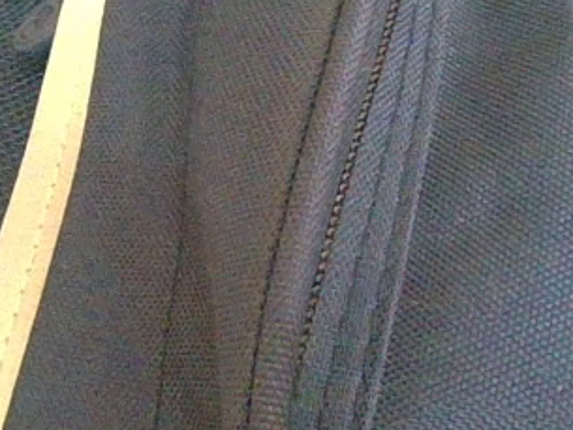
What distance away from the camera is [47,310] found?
0.115 m

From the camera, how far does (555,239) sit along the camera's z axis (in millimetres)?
113

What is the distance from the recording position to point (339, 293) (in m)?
0.091

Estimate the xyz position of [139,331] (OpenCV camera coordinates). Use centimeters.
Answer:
(-2.2, 1.8, 11.1)

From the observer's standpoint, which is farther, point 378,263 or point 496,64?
point 496,64

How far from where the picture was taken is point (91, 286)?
0.377ft

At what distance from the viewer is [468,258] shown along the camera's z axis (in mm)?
111

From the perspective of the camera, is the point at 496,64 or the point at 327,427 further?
the point at 496,64

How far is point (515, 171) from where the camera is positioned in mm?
117

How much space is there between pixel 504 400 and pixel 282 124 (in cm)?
4.8

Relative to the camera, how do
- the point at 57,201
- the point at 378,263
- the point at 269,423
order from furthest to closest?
the point at 57,201, the point at 378,263, the point at 269,423

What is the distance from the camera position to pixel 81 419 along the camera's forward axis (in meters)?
0.108

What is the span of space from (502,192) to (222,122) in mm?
44

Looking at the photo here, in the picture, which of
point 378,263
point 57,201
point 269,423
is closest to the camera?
point 269,423

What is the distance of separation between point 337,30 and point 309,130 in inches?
0.58

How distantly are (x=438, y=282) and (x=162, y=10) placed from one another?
6.4 centimetres

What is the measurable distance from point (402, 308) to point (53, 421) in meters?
0.055

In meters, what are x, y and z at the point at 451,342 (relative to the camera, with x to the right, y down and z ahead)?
(0.023, 0.018, 0.105)

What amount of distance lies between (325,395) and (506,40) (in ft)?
0.231

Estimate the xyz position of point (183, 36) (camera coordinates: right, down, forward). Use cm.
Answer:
(-1.7, -2.9, 12.3)

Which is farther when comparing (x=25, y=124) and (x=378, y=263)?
(x=25, y=124)

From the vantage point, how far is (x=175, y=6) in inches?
4.93

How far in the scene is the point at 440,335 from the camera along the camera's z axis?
10.6 cm
